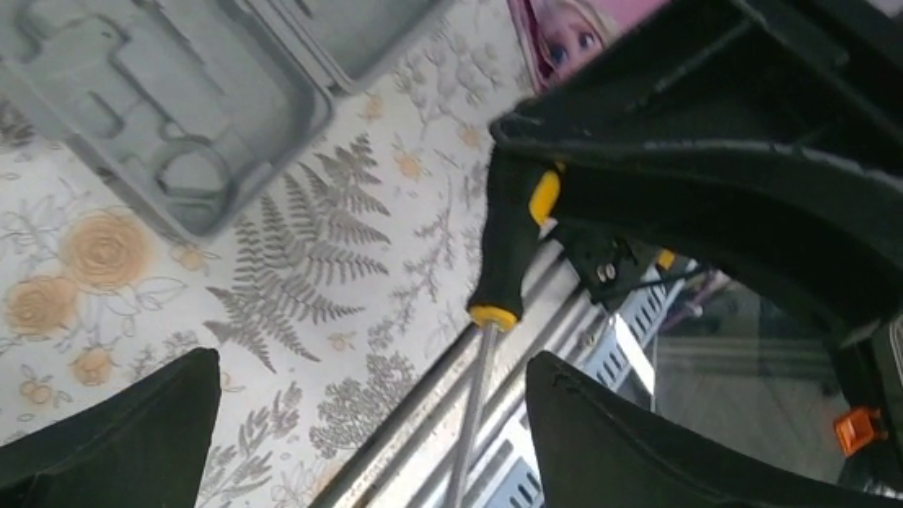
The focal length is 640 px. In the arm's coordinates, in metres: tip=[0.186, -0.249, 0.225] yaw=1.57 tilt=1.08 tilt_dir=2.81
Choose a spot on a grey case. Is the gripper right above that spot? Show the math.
Grey case: at (176, 26)
Going straight down, the gripper lands at: (163, 352)
Gap right in the image ≈ -0.004 m
Gap up in the image ≈ 0.171 m
Image right, in the arm's axes = (cos(yaw), sin(yaw)) = (cos(1.57), sin(1.57)) = (0.001, 1.000)
Image up, in the arm's axes = (-sin(yaw), cos(yaw)) = (-1.000, 0.001)
Move = gap right * image right + gap up * image up = -0.004 * (0.001, 1.000) + 0.171 * (-1.000, 0.001) = (-0.171, -0.004) m
Target = tip + move = (0.186, -0.249) + (-0.171, -0.004) = (0.015, -0.253) m
Distance to move = sqrt((-0.171)^2 + (-0.004)^2) = 0.171 m
Lined up (within 0.02 m)? 0.171 >= 0.02, so no
